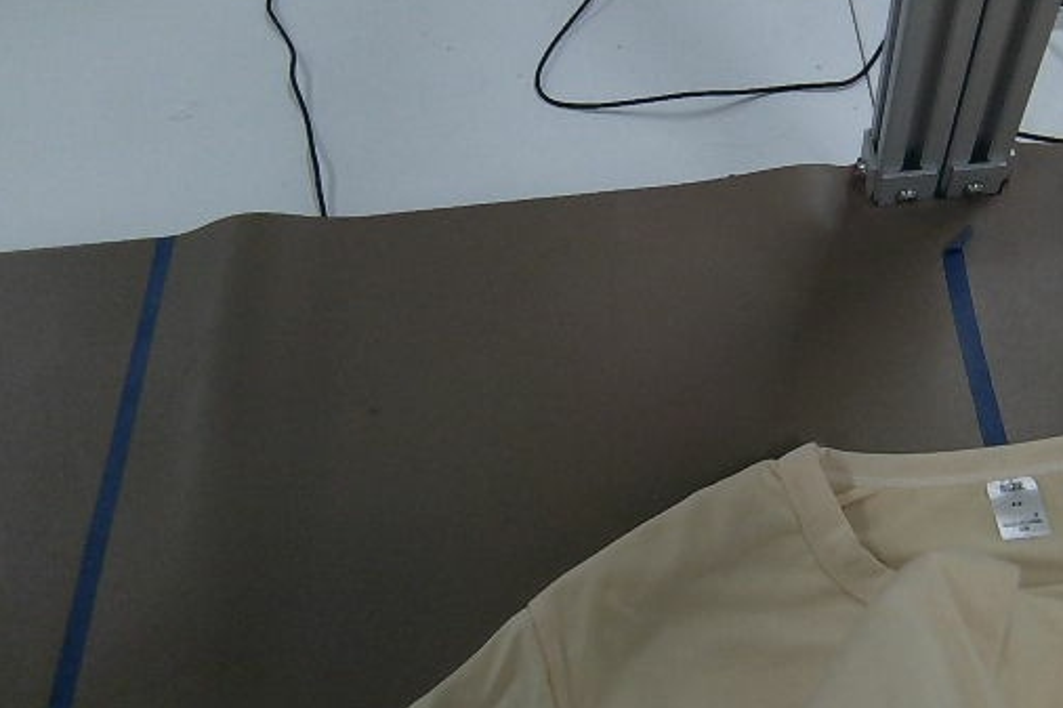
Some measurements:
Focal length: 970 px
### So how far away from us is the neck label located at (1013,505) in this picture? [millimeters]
405 millimeters.

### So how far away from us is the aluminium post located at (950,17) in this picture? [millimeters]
384 millimeters.

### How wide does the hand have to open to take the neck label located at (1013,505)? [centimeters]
2.1 centimeters.

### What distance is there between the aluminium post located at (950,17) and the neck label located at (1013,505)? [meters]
0.199 meters.

